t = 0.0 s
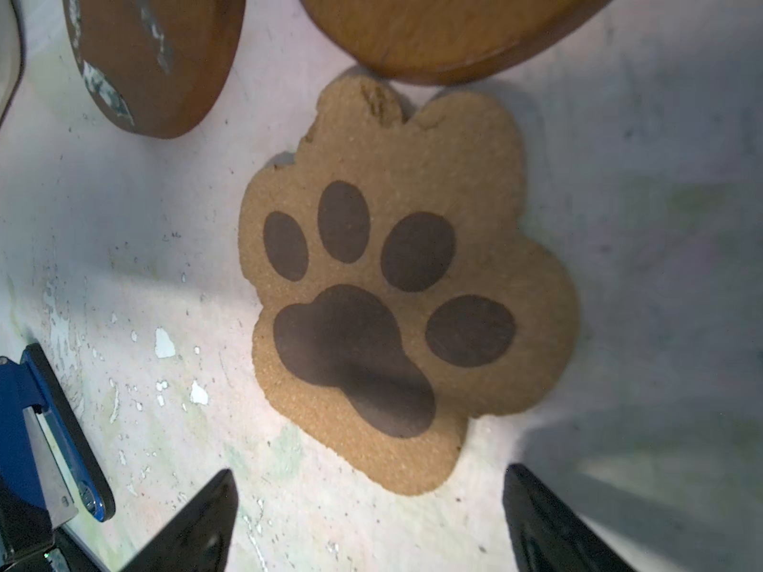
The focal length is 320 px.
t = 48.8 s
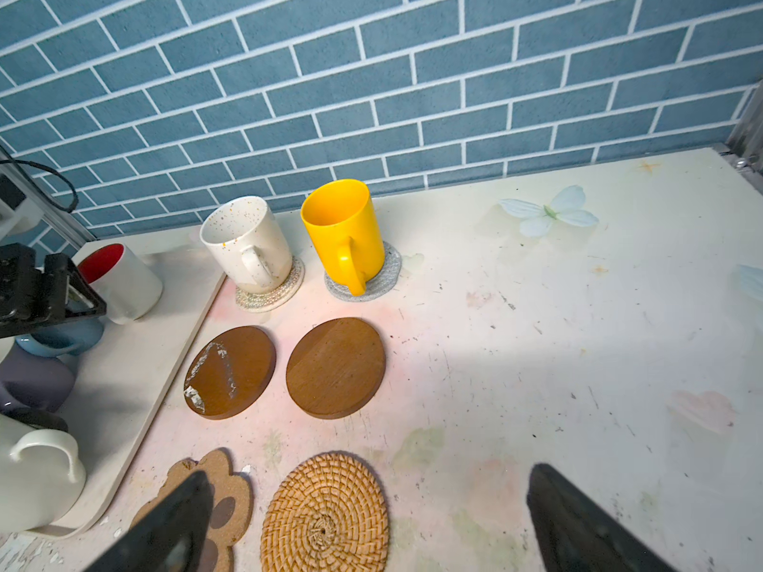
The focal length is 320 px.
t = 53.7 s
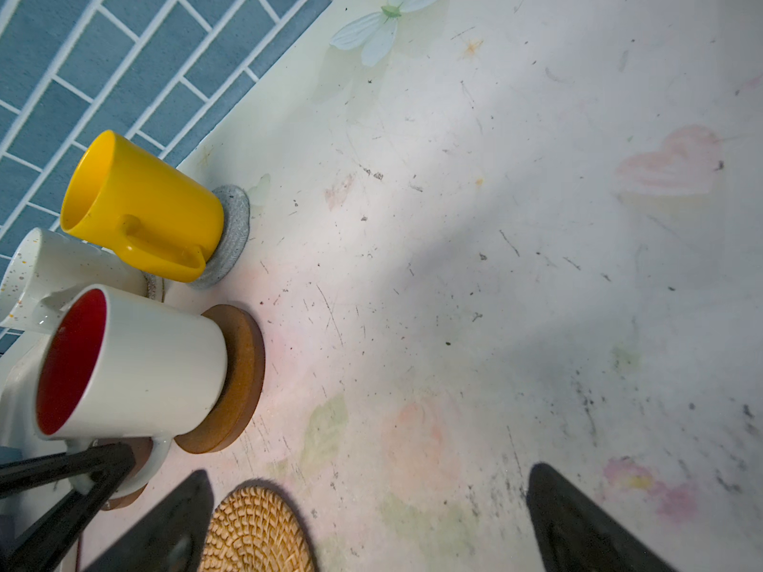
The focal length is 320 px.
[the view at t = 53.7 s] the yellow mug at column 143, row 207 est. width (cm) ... 8
